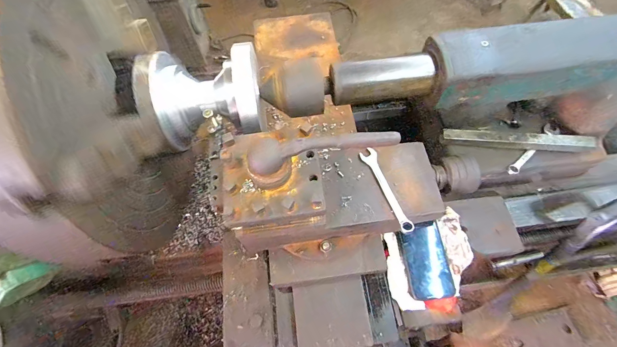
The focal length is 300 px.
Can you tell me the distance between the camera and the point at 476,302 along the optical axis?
1382mm

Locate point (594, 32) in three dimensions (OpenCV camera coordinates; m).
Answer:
(0.559, -0.274, 0.584)

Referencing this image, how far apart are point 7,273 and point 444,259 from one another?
74.2 cm

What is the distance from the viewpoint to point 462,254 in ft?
1.932

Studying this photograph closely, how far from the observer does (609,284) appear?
131.8cm

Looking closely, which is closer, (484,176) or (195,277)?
(484,176)

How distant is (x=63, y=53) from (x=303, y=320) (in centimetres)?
52.0

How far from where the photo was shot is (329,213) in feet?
1.572

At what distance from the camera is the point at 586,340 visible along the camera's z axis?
1.311 metres

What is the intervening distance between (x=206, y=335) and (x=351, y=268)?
2.275 ft

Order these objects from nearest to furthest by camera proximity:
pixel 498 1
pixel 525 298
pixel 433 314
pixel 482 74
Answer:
pixel 482 74 < pixel 433 314 < pixel 525 298 < pixel 498 1

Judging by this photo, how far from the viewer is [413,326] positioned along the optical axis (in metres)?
0.542

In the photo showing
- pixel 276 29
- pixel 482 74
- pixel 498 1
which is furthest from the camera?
pixel 498 1

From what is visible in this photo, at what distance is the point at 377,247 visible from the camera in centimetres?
53.5

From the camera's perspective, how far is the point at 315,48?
0.765 m

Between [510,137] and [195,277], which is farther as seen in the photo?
[195,277]

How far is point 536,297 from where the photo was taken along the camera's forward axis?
137.0cm

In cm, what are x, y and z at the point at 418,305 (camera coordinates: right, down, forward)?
(20.4, 24.4, 55.4)

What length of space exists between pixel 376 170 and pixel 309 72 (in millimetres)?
199

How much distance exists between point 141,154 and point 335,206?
0.983 ft

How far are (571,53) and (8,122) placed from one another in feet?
3.113

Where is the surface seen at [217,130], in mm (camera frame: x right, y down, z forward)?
(-143, -67, 475)

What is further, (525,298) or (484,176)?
(525,298)
